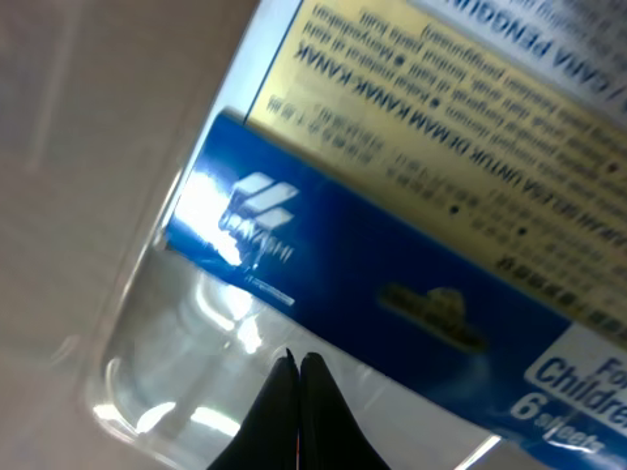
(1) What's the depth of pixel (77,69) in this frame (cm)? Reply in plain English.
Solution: Pixel (77,69) lies at roughly 10.6 cm from the camera.
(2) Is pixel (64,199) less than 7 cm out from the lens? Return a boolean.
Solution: false
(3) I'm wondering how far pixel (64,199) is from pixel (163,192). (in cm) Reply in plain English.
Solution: The actual distance between pixel (163,192) and pixel (64,199) is close to 3.2 cm.
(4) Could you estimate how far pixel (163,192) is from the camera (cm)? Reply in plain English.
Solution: The distance from the camera to pixel (163,192) is 11.4 cm.
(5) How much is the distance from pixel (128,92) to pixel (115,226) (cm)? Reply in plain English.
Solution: Taking depth into account, pixel (128,92) and pixel (115,226) are 3.8 cm apart.
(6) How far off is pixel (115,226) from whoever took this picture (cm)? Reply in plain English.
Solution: Pixel (115,226) is at a depth of 12.0 cm.
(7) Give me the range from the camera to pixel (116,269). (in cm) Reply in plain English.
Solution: From the lens, pixel (116,269) is about 12.5 cm away.
